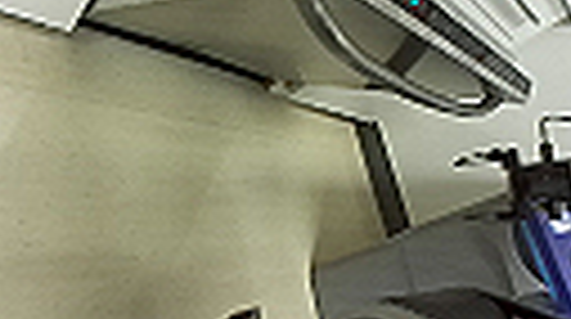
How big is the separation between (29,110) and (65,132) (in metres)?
0.082

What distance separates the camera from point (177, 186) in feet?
3.635

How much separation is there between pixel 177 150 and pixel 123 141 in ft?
0.433

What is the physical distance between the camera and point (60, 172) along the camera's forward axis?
0.932m

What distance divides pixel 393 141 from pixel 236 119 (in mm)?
626

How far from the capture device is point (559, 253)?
73.9 cm

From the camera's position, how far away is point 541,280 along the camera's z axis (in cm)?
76.5

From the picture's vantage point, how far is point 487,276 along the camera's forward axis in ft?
2.796

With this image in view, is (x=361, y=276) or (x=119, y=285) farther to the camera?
(x=361, y=276)

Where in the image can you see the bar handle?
[379, 69]

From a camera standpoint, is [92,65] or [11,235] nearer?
[11,235]

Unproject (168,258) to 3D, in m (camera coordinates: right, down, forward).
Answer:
(-0.283, 0.242, 1.024)

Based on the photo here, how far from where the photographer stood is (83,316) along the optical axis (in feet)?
2.891

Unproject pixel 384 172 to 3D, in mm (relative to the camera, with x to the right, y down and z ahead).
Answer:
(387, 52, 1567)

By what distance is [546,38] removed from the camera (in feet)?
3.734

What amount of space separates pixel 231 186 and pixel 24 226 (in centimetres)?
54.2

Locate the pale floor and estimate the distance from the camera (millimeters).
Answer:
[105, 190], 980 millimeters

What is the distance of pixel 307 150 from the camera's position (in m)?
1.388
